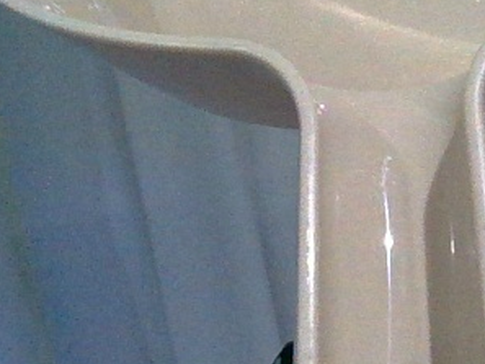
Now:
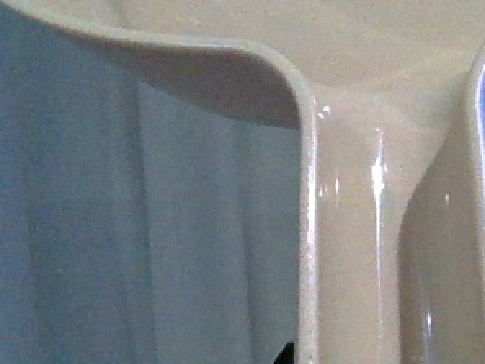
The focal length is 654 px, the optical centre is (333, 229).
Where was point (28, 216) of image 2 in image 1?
[14, 230]
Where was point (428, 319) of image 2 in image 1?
moved
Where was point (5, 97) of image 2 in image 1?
out of view
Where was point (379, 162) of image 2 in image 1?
moved
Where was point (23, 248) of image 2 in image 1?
[13, 267]
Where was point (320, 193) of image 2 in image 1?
moved
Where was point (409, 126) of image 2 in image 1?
moved
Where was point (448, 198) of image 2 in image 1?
moved
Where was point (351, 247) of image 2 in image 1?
moved
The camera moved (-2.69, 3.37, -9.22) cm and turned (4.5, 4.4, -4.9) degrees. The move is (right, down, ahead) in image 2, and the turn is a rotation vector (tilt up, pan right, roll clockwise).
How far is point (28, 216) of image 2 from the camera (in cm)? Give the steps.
In image 1: (14, 230)
Lens distortion: small
With the camera's turn undone = (14, 230) rotated by (-4.5, -4.4, 4.9) degrees = (-52, 252)
Shift in x = -52 - 28 = -80 px
Pixels from centre = -52 - 333 = -385 px
Depth = (focal length × move right - pixels from centre × move ahead) / shift = (654 × (-2.69) - (-385) × (-9.22)) / (-80) = (-1759.26 - 3549.7) / (-80) = -5308.96 / (-80) = 66.4 cm
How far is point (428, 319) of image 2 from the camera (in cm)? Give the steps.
In image 1: it moved, so can't triangulate
Depth by eye ≈ 9.4 cm
